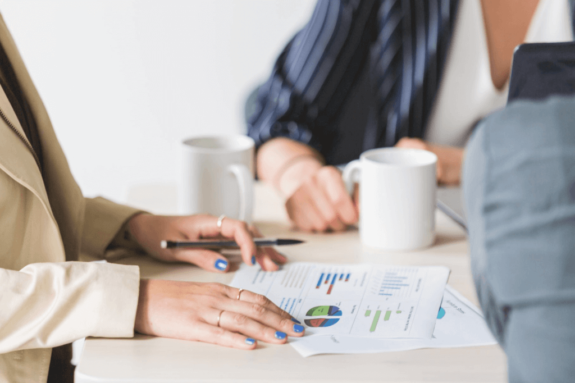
Prompt: For my lab report, what is the width of the white ceramic mug at (395, 197)? Answer in mm.
Response: 83 mm

Prompt: how long is the black pen actually, not in the image
Answer in mm.
Response: 150 mm

Prompt: Find the distance between the white ceramic mug at (395, 197) and the document with charts at (354, 296). Answer in mm.
Response: 150 mm

